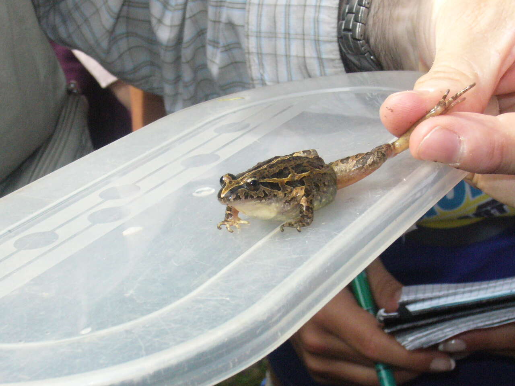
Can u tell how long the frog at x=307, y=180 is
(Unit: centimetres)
10.5 cm

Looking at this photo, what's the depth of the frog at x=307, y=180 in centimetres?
26.6 cm

